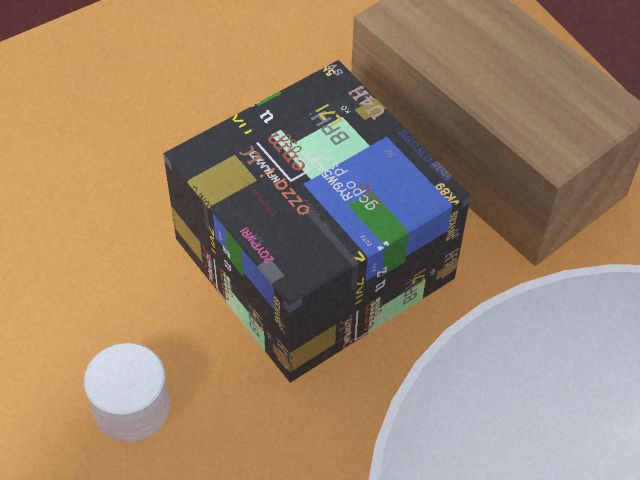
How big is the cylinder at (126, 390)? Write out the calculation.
Physical size ≈ 3.4 cm
Opposite edges: (117, 344), (136, 440)
Size in pixels = √((136 − 117)² + (440 − 344)²) = 98 px
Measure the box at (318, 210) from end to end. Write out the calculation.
Physical size ≈ 9.2 cm
Opposite edges: (253, 106), (388, 320)
Size in pixels = √((388 − 253)² + (320 − 106)²) = 253 px
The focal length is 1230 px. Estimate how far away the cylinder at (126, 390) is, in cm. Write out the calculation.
Depth = focal length × physical size / size in pixels = 1230 × 3.4 / 98 = 42.7 cm
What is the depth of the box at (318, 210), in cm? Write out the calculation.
Depth = focal length × physical size / size in pixels = 1230 × 9.2 / 253 = 44.7 cm
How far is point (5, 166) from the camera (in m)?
0.494
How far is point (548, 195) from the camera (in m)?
0.434
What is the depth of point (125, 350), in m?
0.421
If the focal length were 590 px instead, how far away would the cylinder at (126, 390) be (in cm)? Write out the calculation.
Depth = focal length × physical size / size in pixels = 590 × 3.4 / 98 = 20.5 cm
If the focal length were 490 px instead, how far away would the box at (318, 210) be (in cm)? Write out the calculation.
Depth = focal length × physical size / size in pixels = 490 × 9.2 / 253 = 17.8 cm
